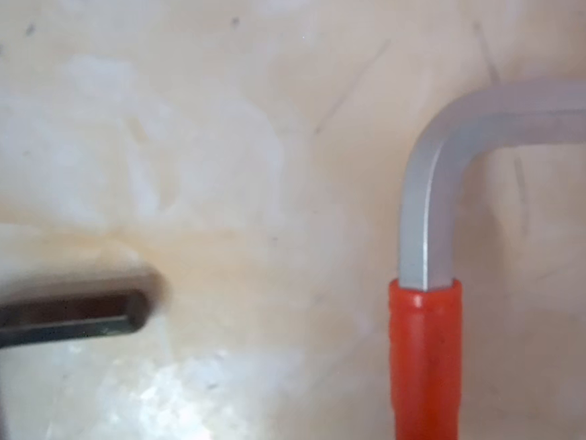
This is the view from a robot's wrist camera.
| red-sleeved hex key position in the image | (425, 369) |
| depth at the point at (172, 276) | 0.105m |
